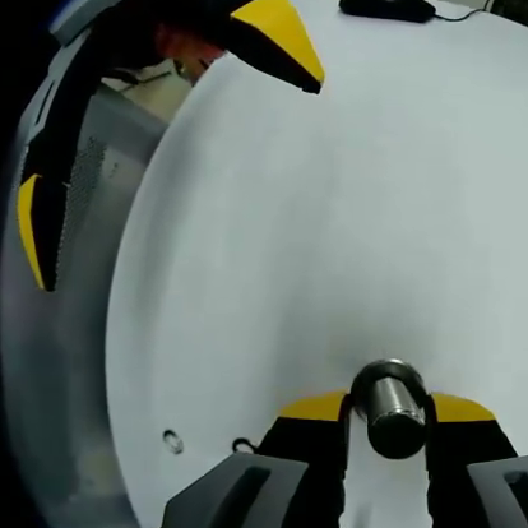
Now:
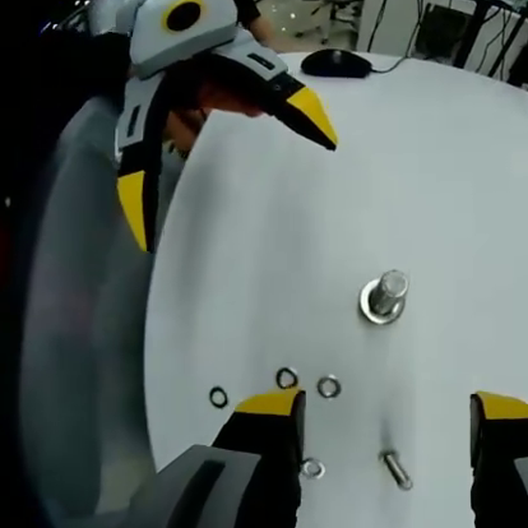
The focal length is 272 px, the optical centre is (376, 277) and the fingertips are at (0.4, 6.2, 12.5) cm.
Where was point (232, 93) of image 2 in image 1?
[186, 31]
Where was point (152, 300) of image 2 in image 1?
[113, 307]
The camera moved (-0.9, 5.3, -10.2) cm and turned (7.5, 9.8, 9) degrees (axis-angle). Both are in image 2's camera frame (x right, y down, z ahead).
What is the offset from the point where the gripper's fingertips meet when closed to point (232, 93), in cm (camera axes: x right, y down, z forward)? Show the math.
Same point in image 1: (186, 31)
Lens distortion: too large to triangulate
Depth by eye ≈ 15.7 cm
Right of the camera ≈ -11.5 cm
Down from the camera ≈ -14.8 cm
Offset = (right, down, depth) - fingertips = (-11.5, -14.8, 15.7) - (0.4, 6.2, 12.5) = (-11.9, -21.0, 3.2) cm
Between the fingers? no
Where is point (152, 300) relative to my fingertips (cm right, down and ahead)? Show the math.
Same point in image 1: (113, 307)
Lens distortion: too large to triangulate
Depth by eye ≈ 19.5 cm
Right of the camera ≈ -21.7 cm
Down from the camera ≈ 2.2 cm
Offset = (right, down, depth) - fingertips = (-21.7, 2.2, 19.5) - (0.4, 6.2, 12.5) = (-22.1, -4.0, 7.0) cm
Between the fingers? no
